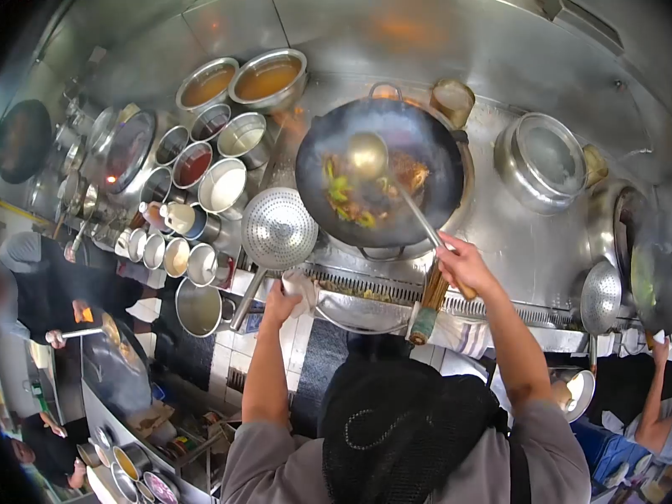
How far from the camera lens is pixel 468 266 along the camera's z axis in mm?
440

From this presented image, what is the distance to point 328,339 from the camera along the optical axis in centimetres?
142.7

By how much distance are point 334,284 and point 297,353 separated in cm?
89.2

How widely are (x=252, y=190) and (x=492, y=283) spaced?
68.8 centimetres

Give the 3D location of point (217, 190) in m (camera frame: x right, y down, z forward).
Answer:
(-0.393, -0.199, 0.771)

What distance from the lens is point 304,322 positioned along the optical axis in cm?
147.5

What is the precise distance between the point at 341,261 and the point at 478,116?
789 millimetres

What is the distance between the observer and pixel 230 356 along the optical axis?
1.532 metres

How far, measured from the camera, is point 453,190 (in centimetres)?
62.8

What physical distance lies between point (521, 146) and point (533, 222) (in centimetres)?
27.1

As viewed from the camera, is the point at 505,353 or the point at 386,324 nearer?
the point at 505,353

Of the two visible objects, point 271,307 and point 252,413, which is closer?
point 252,413

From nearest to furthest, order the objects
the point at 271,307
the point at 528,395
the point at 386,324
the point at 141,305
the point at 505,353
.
the point at 528,395
the point at 505,353
the point at 271,307
the point at 386,324
the point at 141,305

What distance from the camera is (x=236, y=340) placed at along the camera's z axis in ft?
5.150

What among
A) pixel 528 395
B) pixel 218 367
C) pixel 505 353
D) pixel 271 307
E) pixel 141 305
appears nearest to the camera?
pixel 528 395

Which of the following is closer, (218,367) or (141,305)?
(218,367)

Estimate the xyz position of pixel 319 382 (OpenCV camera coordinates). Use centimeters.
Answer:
(-11.1, 77.9, 140.2)

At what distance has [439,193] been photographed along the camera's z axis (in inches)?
25.50

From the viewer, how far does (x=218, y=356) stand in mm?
1539

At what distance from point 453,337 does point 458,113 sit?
720mm

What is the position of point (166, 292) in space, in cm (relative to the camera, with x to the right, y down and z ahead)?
(-135.0, 31.7, 171.7)

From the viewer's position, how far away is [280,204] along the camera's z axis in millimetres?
787

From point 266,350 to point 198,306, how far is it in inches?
27.85
